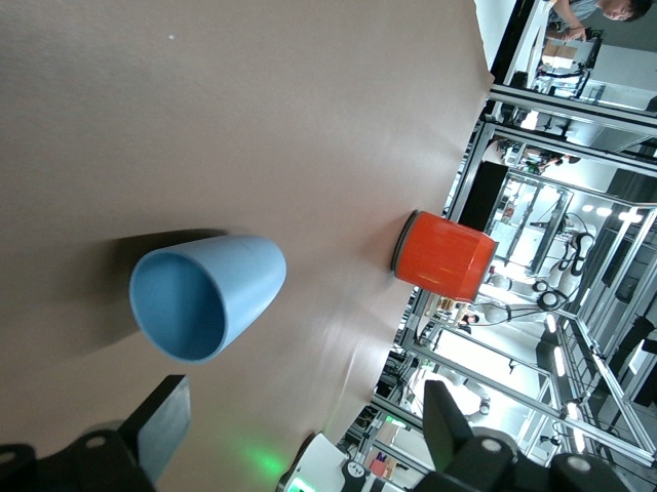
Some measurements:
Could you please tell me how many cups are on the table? There are two cups on the table.
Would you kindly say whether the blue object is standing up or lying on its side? The blue object is lying on its side.
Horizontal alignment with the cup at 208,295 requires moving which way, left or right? left
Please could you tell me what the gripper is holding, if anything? The gripper is not holding anything.
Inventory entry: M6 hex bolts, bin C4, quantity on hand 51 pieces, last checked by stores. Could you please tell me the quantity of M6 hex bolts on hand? There are 51 pieces of M6 hex bolts on hand.
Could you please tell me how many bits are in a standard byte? Eight bits
